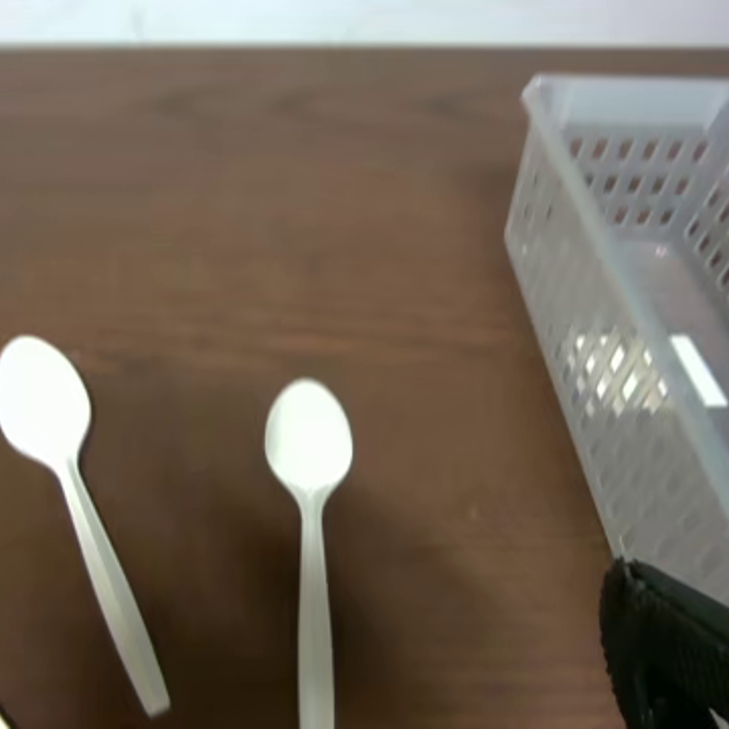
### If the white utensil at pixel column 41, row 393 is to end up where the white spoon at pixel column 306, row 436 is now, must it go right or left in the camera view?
Right

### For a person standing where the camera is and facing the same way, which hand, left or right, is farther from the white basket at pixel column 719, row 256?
Left

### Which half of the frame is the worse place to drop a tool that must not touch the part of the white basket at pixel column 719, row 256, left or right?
Right

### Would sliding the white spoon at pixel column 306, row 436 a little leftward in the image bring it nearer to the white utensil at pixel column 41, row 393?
Yes

